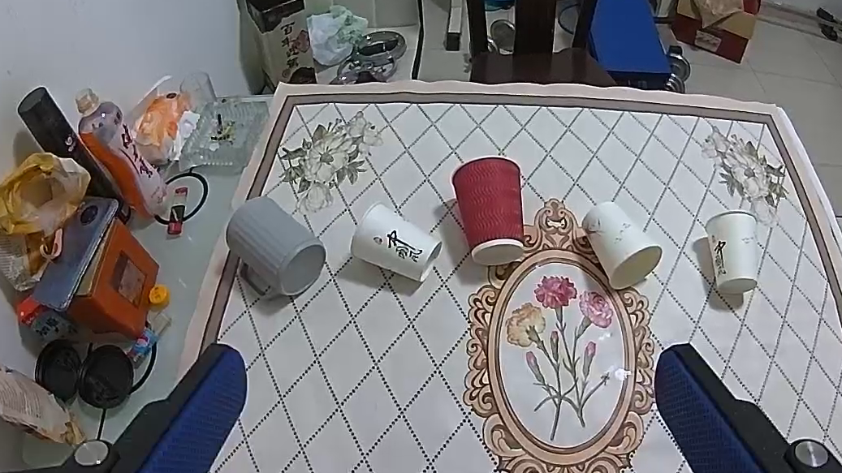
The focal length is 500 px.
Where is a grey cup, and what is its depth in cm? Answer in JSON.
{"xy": [278, 250], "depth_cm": 53.2}
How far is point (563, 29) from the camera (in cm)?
172.9
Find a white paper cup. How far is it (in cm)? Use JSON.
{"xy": [626, 250], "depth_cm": 52.7}
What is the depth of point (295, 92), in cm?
81.4
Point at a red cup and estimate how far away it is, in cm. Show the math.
Pixel: (485, 183)
Endpoints: (482, 158), (503, 263)
Size in the image = sqrt((503 - 482)**2 + (263 - 158)**2) = 107 px
True size ~ 12.6 cm
Distance = focal length * true size / size in the image = 500 * 12.6 / 107 = 58.9 cm
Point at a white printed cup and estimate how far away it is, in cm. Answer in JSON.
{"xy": [734, 250], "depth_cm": 53.2}
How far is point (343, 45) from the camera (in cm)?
132.6
